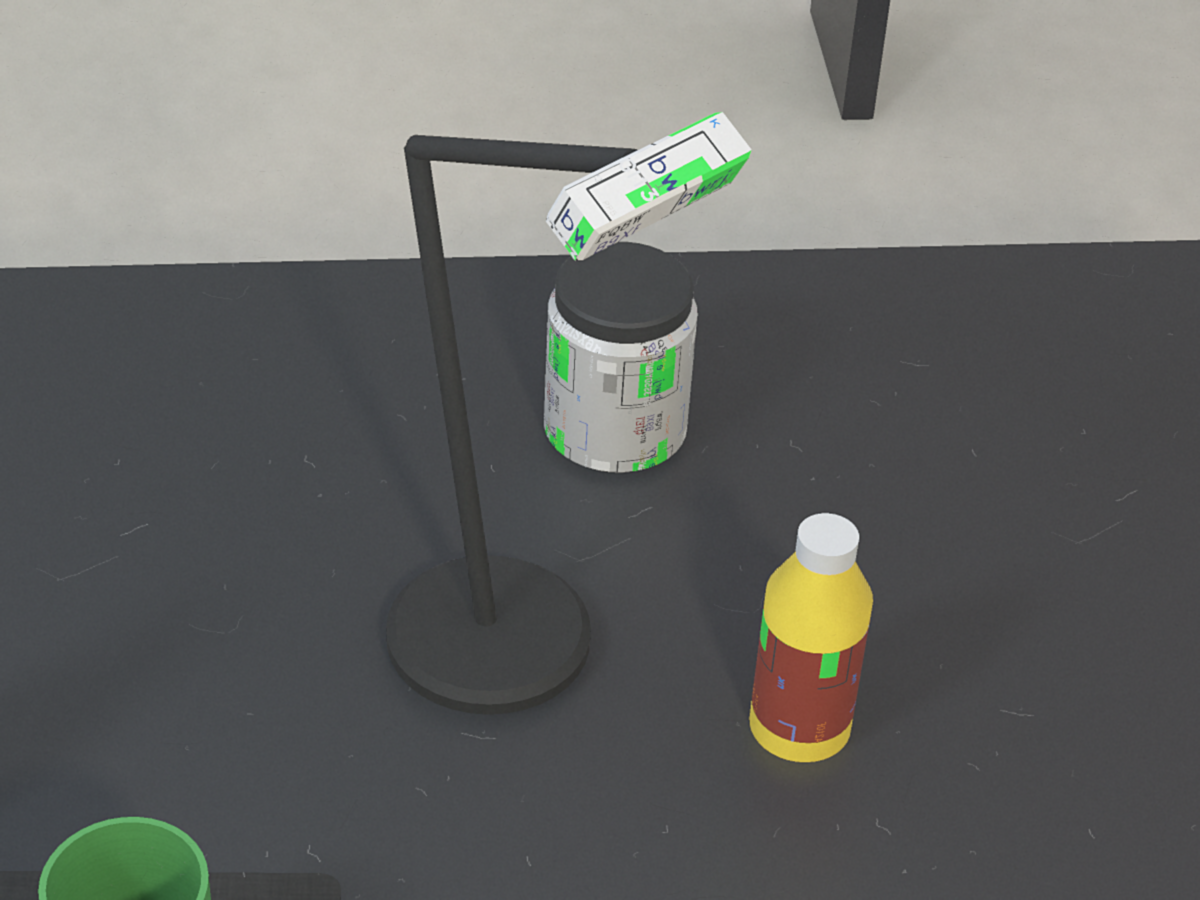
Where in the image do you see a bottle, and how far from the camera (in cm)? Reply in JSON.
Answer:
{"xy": [812, 644], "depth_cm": 121.2}

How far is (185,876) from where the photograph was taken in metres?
1.091

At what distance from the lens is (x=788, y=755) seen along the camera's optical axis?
4.169 feet

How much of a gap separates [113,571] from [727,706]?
35.0 cm

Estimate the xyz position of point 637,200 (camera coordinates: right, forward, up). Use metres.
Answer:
(0.016, 1.005, 0.103)

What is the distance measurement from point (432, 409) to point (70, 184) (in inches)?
51.21

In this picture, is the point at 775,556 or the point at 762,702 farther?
the point at 775,556

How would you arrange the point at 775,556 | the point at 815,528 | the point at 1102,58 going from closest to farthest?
the point at 815,528, the point at 775,556, the point at 1102,58

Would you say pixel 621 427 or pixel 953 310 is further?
pixel 953 310

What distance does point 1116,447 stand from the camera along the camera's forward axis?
4.813 ft

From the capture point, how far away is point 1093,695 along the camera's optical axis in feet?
4.319

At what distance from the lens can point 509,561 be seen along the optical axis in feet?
4.419

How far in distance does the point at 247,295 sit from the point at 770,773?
492 mm

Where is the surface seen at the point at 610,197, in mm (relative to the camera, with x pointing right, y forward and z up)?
(4, 1001, 104)

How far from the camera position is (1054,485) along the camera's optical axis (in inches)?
56.67

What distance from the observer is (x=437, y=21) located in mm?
2919

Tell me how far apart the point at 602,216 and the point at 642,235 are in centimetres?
163.5

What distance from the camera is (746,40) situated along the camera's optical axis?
2918 mm
